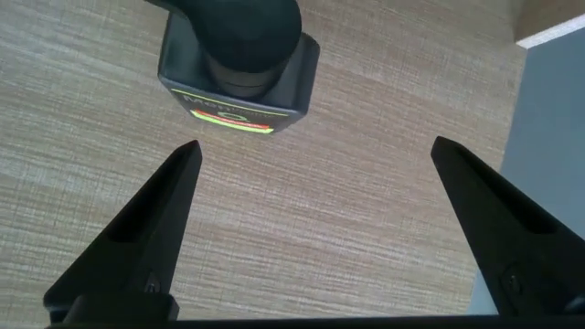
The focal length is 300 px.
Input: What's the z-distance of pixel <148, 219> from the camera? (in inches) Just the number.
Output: 3.2
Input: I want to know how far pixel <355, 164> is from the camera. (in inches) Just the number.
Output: 9.4
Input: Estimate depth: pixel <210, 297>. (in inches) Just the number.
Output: 8.4
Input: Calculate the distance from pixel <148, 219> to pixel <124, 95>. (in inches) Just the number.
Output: 6.2
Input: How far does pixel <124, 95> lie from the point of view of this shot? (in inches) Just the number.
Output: 8.0
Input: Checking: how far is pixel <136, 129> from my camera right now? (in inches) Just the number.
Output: 8.1
